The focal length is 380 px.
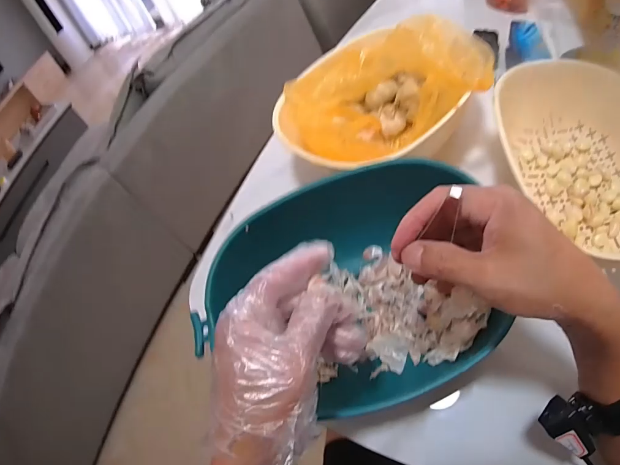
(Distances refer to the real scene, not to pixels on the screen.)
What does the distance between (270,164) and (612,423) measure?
57.5 centimetres

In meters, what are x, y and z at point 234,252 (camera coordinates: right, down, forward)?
(-0.086, 0.022, 0.426)

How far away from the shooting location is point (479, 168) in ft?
1.606

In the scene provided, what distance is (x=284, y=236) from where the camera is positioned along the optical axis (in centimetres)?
43.7

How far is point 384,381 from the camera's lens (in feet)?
1.226

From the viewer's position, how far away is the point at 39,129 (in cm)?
186.9

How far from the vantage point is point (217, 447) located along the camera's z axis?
8.82 inches

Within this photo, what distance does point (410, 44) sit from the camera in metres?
0.397

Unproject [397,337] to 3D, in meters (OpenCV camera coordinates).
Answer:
(0.094, 0.115, 0.394)

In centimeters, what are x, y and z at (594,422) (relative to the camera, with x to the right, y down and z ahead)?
(22.7, 16.0, 21.4)

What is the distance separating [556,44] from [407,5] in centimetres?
42.2

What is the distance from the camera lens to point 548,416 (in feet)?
0.768

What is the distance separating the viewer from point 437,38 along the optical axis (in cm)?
38.1

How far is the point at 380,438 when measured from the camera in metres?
0.357
